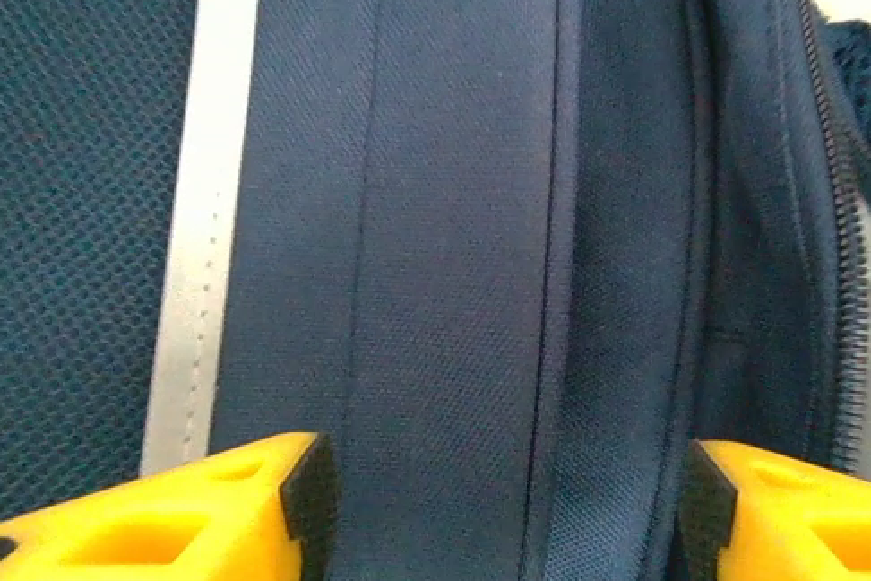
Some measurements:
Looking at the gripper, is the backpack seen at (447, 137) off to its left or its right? left
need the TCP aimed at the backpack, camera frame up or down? up
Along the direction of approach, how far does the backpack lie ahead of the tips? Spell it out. four centimetres
